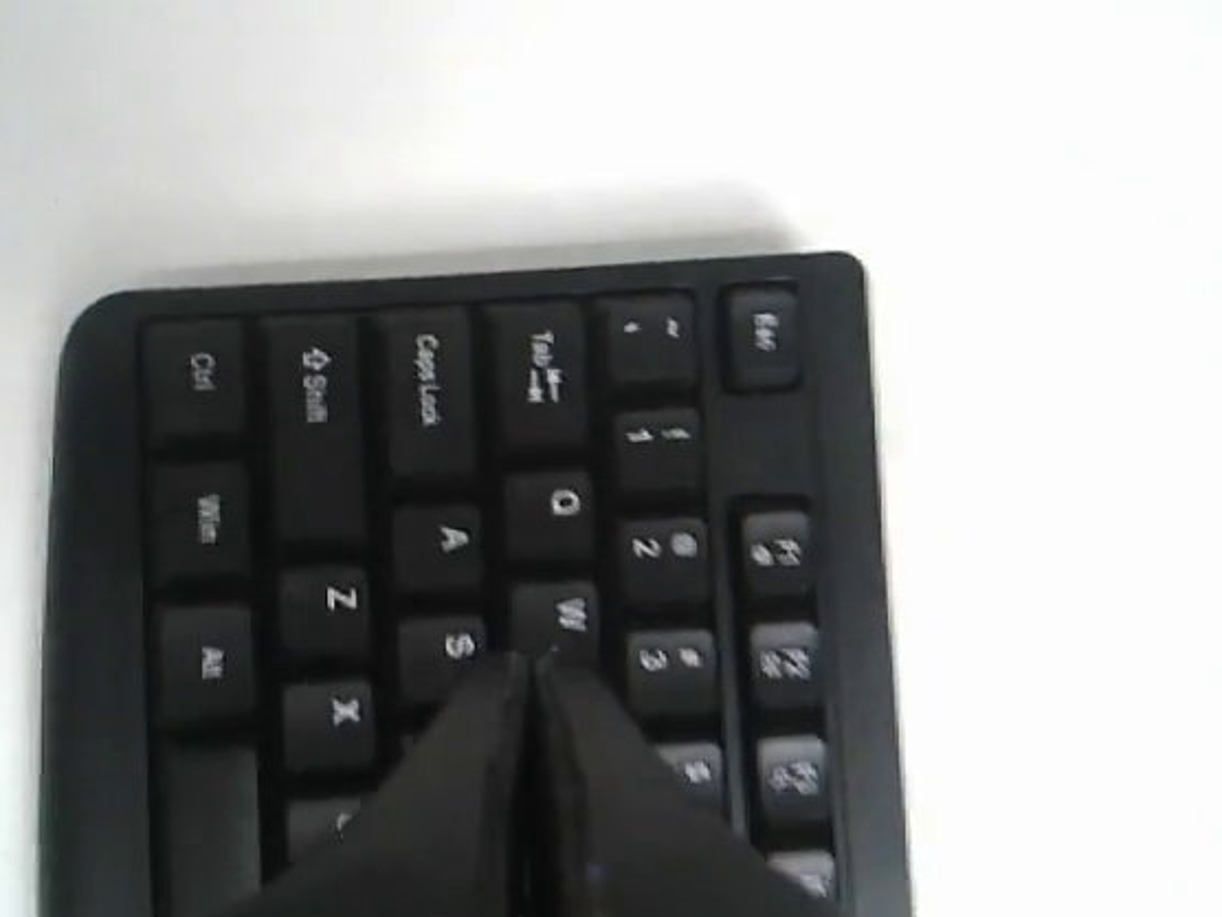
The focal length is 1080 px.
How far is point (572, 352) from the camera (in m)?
0.184
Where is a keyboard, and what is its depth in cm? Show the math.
Pixel: (330, 493)
Edges: (45, 657), (884, 596)
Span in the image = √((884 − 45)² + (657 − 596)²) = 841 px
Real span ≈ 14.2 cm
Depth = focal length × real span / span in the image = 1080 × 14.2 / 841 = 18.2 cm
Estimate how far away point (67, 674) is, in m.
0.183
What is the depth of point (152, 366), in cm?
18.4
